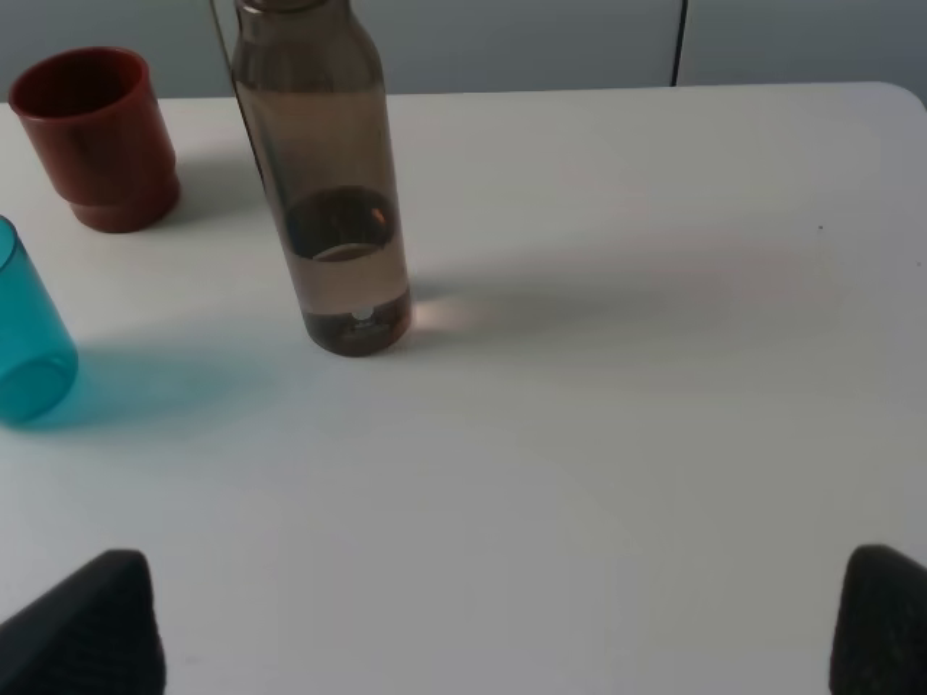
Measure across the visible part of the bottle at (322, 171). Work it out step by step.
Physical size ≈ 5.9 cm
Edges: (264, 188), (391, 153)
Size in pixels = √((391 - 264)² + (188 - 153)²) = 132 px
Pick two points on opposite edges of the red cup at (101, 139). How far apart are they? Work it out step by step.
Physical size ≈ 7.3 cm
Edges: (45, 168), (160, 111)
Size in pixels = √((160 - 45)² + (168 - 111)²) = 128 px
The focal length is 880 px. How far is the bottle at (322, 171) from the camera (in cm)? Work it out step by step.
Distance from the camera = focal length × physical size / size in pixels = 880 × 5.9 / 132 = 39.3 cm
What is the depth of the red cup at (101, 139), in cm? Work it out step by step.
Distance from the camera = focal length × physical size / size in pixels = 880 × 7.3 / 128 = 50.2 cm
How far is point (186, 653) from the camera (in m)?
0.370
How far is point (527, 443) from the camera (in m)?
0.435
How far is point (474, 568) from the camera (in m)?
0.392
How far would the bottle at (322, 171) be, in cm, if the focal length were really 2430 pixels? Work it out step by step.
Distance from the camera = focal length × physical size / size in pixels = 2430 × 5.9 / 132 = 108.6 cm
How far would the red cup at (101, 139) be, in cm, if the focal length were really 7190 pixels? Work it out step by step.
Distance from the camera = focal length × physical size / size in pixels = 7190 × 7.3 / 128 = 410.1 cm
